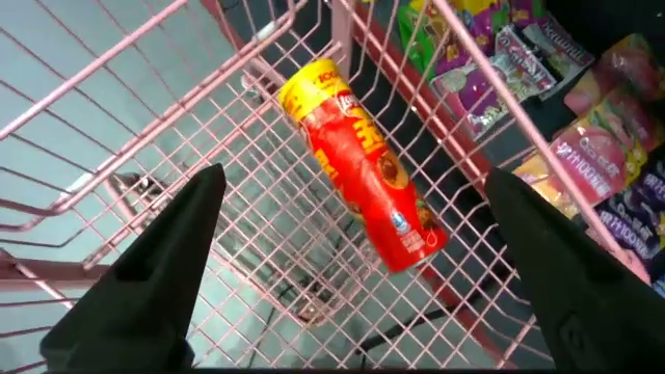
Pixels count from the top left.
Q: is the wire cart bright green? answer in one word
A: no
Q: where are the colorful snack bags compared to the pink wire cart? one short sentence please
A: the colorful snack bags are next to the cart, on its right side.
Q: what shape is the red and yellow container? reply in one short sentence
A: it's a tall cylinder.
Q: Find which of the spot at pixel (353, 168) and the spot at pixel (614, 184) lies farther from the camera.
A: the spot at pixel (614, 184)
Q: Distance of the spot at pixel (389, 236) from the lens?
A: 28.8 centimetres
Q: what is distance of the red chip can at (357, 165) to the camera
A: 28.8 centimetres
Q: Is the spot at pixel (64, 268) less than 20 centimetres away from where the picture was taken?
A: no
